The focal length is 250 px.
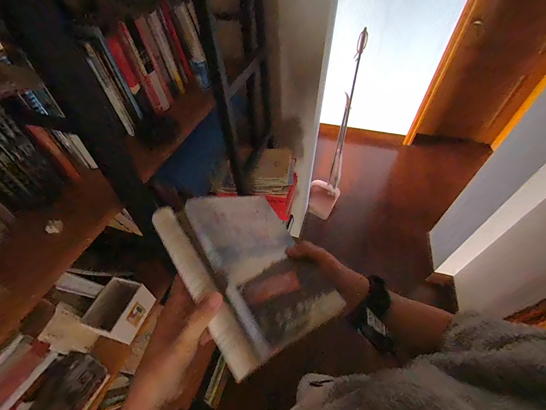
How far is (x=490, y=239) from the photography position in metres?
1.314

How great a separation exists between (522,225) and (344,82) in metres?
1.257

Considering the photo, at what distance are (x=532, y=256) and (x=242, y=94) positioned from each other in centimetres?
155.0

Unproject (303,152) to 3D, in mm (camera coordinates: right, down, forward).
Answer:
(148, -255, 1237)

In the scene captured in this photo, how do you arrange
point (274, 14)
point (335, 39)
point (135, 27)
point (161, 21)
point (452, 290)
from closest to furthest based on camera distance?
point (135, 27)
point (161, 21)
point (274, 14)
point (452, 290)
point (335, 39)

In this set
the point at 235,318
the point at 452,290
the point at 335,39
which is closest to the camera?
the point at 235,318

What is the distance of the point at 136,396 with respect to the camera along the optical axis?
0.766 ft

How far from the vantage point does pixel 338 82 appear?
1.771 m

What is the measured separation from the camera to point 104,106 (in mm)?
558

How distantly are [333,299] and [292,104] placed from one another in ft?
3.056

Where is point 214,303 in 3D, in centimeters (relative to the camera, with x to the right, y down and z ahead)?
(-5.8, 9.7, 24.8)

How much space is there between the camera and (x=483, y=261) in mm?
1392

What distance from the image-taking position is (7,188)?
0.445 m

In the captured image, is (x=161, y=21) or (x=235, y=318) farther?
(x=161, y=21)

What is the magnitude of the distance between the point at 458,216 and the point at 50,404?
7.104ft

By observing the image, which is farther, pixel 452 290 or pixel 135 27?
pixel 452 290

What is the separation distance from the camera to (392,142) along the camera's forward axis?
2404 mm

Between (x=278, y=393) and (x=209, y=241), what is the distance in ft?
4.097

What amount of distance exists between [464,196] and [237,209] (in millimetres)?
1835

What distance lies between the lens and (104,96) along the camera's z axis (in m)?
0.554

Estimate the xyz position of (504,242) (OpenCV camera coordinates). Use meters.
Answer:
(1.170, 0.188, 1.279)

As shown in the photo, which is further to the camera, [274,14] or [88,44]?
[274,14]
